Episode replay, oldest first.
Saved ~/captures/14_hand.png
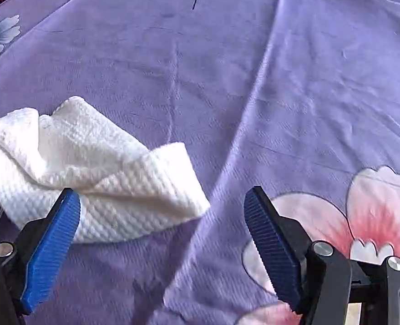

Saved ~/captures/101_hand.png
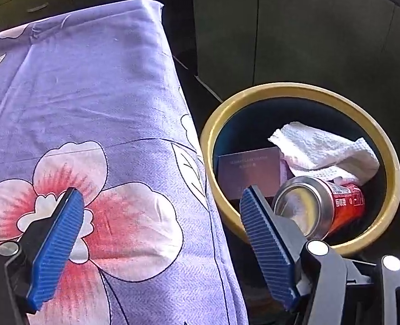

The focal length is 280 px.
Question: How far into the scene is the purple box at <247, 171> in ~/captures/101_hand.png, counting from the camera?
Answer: 30.3 centimeters.

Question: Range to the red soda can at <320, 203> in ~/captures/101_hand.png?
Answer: 21.5 centimeters.

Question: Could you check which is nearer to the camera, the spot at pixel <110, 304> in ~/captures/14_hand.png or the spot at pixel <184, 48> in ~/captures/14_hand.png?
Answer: The spot at pixel <110, 304> in ~/captures/14_hand.png.

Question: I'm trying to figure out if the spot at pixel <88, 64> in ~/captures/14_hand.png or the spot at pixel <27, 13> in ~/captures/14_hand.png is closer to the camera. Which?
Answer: The spot at pixel <88, 64> in ~/captures/14_hand.png.

